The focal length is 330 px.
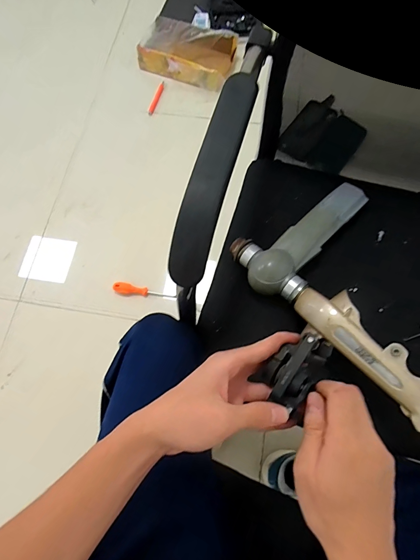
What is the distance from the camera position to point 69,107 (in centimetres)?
181.2

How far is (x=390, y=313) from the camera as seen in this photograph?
0.518 metres

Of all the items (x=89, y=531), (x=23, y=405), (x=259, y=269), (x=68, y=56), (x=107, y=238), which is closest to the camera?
(x=89, y=531)

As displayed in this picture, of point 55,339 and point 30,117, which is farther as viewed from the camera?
point 30,117

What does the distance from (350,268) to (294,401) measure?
0.338 metres

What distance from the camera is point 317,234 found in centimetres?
53.5

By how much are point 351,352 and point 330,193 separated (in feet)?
0.960

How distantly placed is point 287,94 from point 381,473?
1.366m

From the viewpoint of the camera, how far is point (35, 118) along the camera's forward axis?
5.748 feet

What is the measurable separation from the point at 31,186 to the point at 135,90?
31.26 inches

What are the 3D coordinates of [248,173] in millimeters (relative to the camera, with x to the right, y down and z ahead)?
(76, -213, 652)

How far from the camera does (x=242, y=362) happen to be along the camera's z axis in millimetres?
295

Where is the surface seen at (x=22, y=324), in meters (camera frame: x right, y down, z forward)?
(-0.581, 0.138, 1.012)

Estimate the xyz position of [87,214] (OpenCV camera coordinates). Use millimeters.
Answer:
(-431, -229, 1147)

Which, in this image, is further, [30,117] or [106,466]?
[30,117]

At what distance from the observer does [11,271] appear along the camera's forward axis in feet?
3.947

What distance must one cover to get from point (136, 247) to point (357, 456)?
1.019m

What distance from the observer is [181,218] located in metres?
0.373

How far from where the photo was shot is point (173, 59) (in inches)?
50.39

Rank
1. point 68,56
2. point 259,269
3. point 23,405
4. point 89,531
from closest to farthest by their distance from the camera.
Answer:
point 89,531
point 259,269
point 23,405
point 68,56

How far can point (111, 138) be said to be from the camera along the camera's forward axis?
3.945ft

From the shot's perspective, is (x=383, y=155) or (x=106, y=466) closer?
(x=106, y=466)

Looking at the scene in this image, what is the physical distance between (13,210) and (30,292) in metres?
0.925
